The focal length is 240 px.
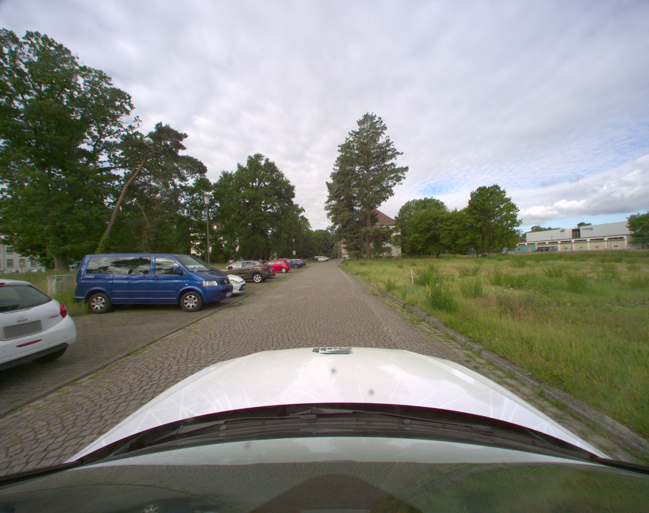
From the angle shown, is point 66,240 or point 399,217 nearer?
point 66,240

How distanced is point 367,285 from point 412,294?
16.2ft

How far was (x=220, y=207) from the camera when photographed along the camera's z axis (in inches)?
1811

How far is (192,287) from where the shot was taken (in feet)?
26.1

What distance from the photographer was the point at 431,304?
6222mm

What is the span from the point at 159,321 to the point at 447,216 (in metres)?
51.6

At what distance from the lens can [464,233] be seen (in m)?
41.4

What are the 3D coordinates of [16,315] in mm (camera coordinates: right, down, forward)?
(-4403, 840, 3419)

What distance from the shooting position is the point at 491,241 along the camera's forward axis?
128 feet

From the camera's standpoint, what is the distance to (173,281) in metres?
7.96

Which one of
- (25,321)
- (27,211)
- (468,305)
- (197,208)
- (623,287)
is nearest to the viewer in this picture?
(25,321)

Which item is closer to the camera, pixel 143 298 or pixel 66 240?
pixel 143 298

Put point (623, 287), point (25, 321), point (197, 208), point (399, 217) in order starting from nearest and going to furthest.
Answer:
point (25, 321) < point (623, 287) < point (197, 208) < point (399, 217)

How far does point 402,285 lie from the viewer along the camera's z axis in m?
10.3

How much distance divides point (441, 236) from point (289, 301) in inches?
1775

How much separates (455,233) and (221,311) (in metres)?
47.2

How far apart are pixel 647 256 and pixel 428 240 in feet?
116

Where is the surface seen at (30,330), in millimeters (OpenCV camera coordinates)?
(-4344, 1077, 3528)

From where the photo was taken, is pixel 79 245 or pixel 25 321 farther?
pixel 79 245

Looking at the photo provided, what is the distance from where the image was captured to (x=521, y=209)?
117ft

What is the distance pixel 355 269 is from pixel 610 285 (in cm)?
1762

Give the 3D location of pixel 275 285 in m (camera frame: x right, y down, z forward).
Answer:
(-3.40, 1.89, 15.30)

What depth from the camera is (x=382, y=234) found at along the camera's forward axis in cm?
4465
